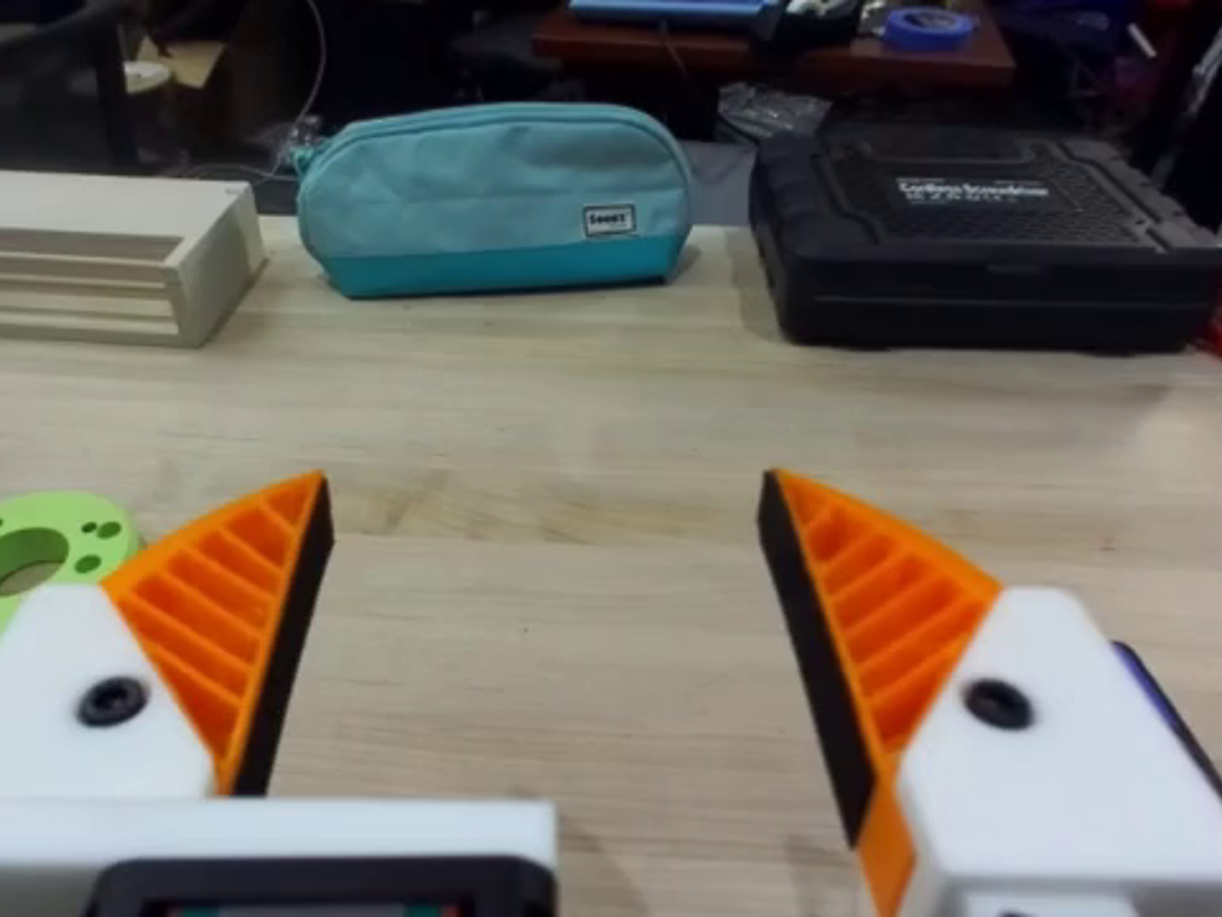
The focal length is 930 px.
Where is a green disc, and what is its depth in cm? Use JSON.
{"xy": [1, 566], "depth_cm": 38.1}
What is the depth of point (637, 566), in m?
0.390
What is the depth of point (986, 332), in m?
0.506
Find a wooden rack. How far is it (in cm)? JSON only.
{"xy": [67, 250], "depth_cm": 53.2}
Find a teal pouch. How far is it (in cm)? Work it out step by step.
Location: (502, 189)
Edge pixels: (296, 209), (692, 186)
Size in pixels = sqrt((692 - 296)^2 + (209 - 186)^2) = 397 px
Real size: about 23.7 cm
Distance from the camera = focal length * real size / size in pixels = 930 * 23.7 / 397 = 55.5 cm
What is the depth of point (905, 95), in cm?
134.6
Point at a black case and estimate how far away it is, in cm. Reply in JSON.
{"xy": [983, 230], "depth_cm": 49.5}
